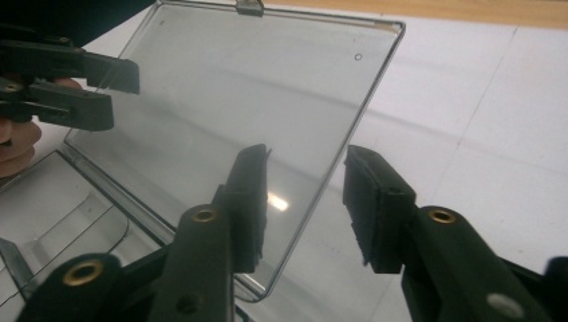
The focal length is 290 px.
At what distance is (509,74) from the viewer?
0.697ft

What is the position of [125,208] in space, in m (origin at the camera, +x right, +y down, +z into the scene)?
(-0.080, 0.024, 0.147)

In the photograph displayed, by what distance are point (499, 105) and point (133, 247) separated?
0.258 m

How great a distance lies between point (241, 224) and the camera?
7.2 cm

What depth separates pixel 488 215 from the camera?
0.150 meters

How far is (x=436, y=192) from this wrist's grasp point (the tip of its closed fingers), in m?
0.094

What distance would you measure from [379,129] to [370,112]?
2.0 cm

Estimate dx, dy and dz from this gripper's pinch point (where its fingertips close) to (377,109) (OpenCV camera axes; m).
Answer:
(0.062, -0.047, 0.105)

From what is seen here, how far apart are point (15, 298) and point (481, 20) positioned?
0.405 m

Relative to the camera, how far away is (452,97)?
21.0 centimetres

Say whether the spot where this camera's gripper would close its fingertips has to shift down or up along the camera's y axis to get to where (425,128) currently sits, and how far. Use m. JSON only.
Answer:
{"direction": "up", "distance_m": 0.031}

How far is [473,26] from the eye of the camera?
10.25 inches

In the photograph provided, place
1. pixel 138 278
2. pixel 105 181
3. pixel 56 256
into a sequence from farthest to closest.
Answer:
pixel 56 256, pixel 105 181, pixel 138 278

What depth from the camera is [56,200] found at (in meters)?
0.228

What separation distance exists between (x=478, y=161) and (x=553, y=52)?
5.02 inches

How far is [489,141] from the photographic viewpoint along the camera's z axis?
0.179m

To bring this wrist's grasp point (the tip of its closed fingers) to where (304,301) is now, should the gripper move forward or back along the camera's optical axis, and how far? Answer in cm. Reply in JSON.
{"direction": "forward", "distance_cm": 2.9}

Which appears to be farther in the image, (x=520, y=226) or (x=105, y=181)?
(x=105, y=181)

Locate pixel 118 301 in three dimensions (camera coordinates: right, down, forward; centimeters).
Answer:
(-3.1, 2.7, 5.5)

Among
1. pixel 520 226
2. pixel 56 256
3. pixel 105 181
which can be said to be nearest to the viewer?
pixel 520 226

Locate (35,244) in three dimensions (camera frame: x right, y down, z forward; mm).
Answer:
(-172, 58, 201)

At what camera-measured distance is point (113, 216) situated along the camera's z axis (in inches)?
7.89

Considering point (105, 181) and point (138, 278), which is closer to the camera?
point (138, 278)

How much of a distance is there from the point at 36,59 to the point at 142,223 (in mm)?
164

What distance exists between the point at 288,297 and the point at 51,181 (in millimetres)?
229

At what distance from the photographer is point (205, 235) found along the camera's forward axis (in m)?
0.065

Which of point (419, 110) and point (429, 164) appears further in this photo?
point (419, 110)
